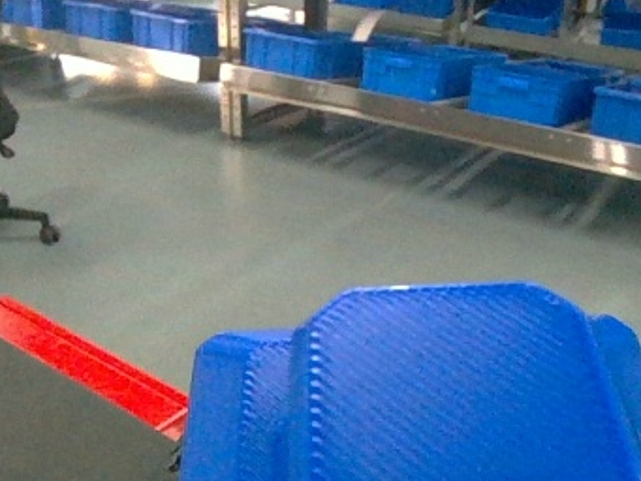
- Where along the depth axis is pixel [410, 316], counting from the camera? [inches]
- roughly 2.9 in
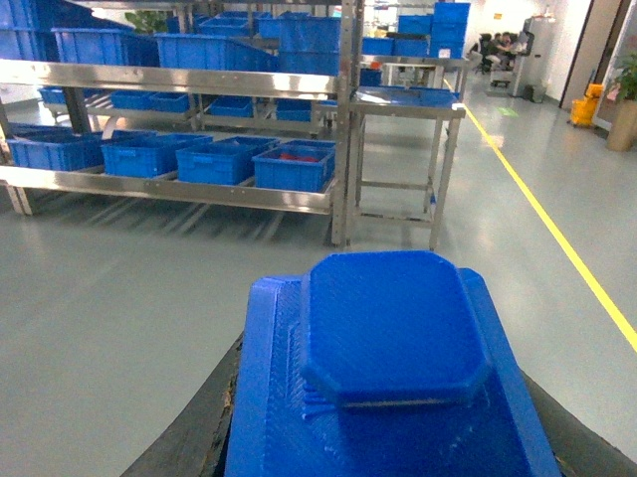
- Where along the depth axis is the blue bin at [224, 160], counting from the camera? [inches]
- roughly 81.0 in
